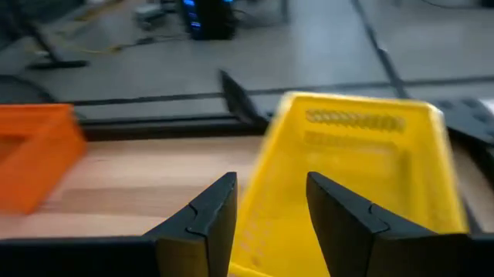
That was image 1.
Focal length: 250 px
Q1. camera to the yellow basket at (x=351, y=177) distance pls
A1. around 0.22 m

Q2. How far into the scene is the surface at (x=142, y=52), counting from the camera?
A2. around 2.69 m

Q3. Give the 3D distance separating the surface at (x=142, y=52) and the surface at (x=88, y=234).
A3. around 2.88 m

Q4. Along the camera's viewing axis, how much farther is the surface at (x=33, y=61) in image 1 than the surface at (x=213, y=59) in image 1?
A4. around 0.69 m

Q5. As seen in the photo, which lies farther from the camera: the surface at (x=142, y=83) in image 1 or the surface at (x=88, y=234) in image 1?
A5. the surface at (x=142, y=83) in image 1

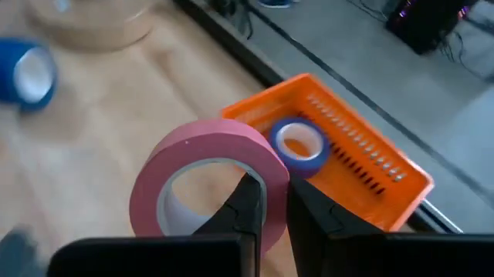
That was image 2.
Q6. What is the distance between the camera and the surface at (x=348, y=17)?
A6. around 2.37 m

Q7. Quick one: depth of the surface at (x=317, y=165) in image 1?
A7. around 0.23 m

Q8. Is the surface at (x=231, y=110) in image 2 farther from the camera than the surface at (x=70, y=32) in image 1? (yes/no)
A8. no

